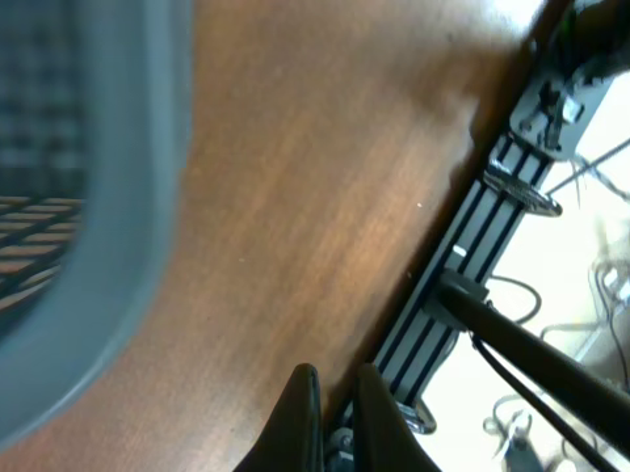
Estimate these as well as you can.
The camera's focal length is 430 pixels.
* **range offset point (495,384) behind point (400,439):** 0.35 m
* **depth to point (227,30):** 0.34 m
* **point (583,293) distance from viewpoint:** 0.41 m
* **point (256,97) depth from viewpoint:** 0.35 m
* **point (390,311) distance to camera:** 0.39 m
* **point (393,119) depth:** 0.37 m
